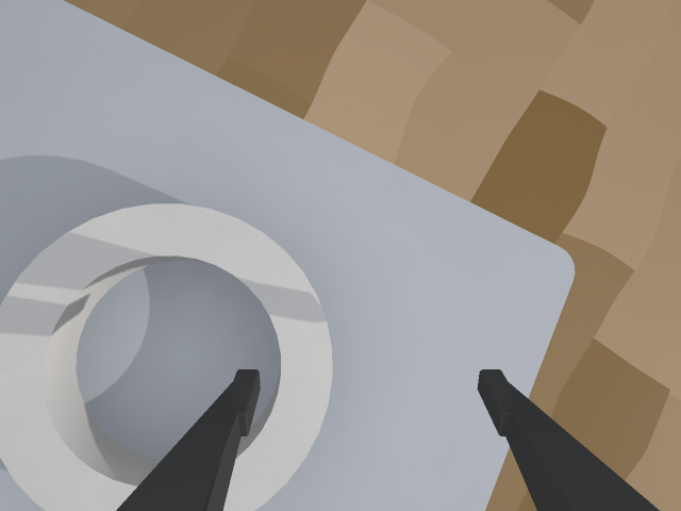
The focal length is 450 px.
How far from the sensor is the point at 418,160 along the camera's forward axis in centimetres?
19.3

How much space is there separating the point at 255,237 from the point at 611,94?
6.93 inches

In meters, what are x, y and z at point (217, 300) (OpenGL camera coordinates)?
(-0.048, -0.018, -0.178)

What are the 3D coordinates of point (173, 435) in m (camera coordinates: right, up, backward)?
(-0.063, -0.069, -0.172)

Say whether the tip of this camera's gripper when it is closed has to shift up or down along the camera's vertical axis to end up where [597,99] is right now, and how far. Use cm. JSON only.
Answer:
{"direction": "up", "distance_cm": 11.0}

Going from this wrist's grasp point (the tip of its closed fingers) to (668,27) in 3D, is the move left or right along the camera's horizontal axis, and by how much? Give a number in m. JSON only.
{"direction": "right", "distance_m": 0.147}

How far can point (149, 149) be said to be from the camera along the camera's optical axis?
17.8 centimetres

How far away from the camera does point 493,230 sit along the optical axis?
0.195 metres

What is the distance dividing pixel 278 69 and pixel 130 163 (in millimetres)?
71

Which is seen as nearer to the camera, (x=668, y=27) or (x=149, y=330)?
(x=149, y=330)

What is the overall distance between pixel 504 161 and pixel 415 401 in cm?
11.0

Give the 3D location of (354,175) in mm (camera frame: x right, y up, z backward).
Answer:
(6, 34, -189)

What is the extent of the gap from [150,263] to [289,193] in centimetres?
6.0

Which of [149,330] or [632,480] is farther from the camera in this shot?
[632,480]

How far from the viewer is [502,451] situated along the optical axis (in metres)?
0.189

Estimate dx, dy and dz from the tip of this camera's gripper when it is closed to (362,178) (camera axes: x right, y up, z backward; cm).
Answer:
(0.0, 7.0, -5.0)

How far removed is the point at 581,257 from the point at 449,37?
0.371 ft

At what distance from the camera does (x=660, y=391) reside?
20.1 centimetres

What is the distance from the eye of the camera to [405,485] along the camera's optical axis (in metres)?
0.182

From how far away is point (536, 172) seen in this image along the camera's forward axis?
200mm

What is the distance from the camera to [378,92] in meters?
0.193

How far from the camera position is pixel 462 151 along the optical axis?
0.196 m

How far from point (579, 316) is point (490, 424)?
0.061m

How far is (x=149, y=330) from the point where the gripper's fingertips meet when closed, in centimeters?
9.0

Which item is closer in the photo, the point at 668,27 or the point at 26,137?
the point at 26,137
